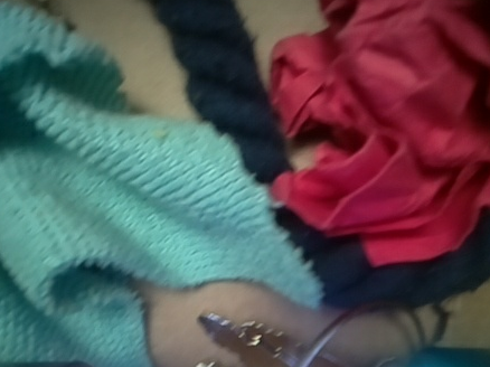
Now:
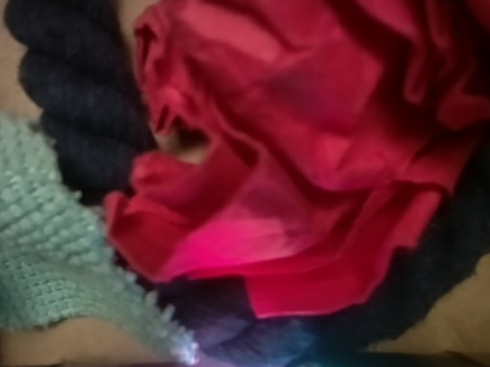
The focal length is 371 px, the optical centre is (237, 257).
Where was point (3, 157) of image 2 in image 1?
[202, 151]
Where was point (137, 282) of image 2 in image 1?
[289, 239]
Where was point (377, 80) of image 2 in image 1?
[470, 93]
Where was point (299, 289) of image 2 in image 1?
[408, 242]
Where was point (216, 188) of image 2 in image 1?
[368, 164]
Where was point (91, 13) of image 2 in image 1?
[240, 48]
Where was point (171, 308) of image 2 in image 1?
[311, 260]
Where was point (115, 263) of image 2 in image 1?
[275, 225]
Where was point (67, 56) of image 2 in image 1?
[226, 80]
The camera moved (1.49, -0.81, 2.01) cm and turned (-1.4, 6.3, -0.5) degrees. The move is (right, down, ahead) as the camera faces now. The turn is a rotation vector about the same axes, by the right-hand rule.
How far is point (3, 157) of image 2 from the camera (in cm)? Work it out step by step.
In image 1: (202, 151)
Lens distortion: too large to triangulate
Depth by eye ~ 4.2 cm
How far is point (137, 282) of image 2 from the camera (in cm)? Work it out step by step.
In image 1: (289, 239)
Lens distortion: small
With the camera's turn undone = (289, 239) rotated by (1.4, -6.3, 0.5) degrees = (248, 230)
Shift in x = 248 - 137 = 111 px
Pixels from centre = 248 - 237 = 11 px
Depth = (focal length * move right - pixels from centre * move ahead) / shift = (371 * 1.49 - 11 * 2.01) / 111 = (552.79 - 22.11) / 111 = 530.68 / 111 = 4.8 cm
